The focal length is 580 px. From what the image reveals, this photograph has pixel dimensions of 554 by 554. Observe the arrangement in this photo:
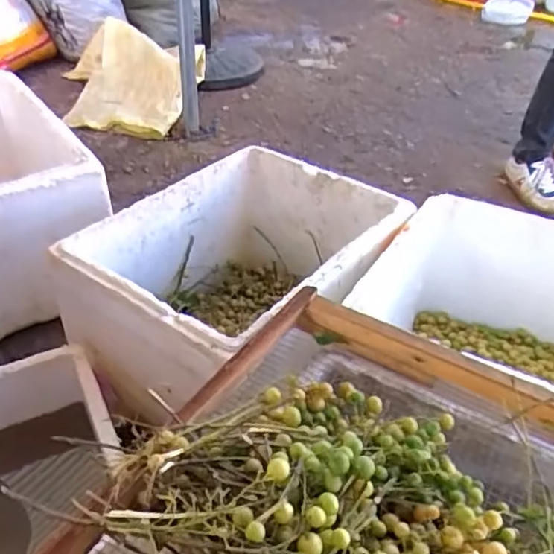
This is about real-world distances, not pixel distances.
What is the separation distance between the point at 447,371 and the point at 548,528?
184 mm

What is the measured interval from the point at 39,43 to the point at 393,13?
1.413 meters

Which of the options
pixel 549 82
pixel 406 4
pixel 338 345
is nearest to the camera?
pixel 338 345

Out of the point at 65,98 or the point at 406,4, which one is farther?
the point at 406,4

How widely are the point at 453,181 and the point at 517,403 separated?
1.020m

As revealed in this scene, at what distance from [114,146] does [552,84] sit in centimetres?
113.2

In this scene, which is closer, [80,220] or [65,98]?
[80,220]

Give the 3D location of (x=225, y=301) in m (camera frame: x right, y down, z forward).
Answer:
(-0.097, 0.045, 1.081)

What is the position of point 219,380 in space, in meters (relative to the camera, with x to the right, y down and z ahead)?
(-0.059, 0.106, 0.591)

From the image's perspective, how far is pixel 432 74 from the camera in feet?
6.764

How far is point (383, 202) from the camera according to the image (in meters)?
0.972

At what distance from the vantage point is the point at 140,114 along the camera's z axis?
5.858 ft

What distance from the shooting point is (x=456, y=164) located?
1.583m

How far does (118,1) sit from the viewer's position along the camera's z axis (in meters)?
2.172

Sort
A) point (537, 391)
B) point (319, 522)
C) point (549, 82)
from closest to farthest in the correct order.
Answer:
point (319, 522)
point (537, 391)
point (549, 82)

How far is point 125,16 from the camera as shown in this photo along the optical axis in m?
2.216

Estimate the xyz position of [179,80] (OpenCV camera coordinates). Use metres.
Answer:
(-0.294, -0.597, 1.746)

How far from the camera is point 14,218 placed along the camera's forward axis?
961 millimetres

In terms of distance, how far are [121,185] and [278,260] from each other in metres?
0.614

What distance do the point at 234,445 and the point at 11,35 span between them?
2.043m

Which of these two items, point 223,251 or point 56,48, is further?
point 56,48

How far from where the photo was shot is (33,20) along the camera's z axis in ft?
6.791

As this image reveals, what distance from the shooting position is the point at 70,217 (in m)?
1.000
